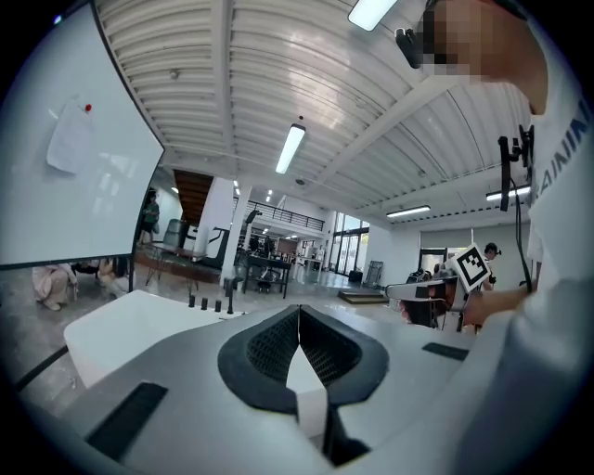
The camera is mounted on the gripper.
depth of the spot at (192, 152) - 2.57 metres.
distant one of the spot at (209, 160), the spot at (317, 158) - The spot at (209, 160).
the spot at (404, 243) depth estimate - 4.50 metres.
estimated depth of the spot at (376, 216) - 4.63 metres.
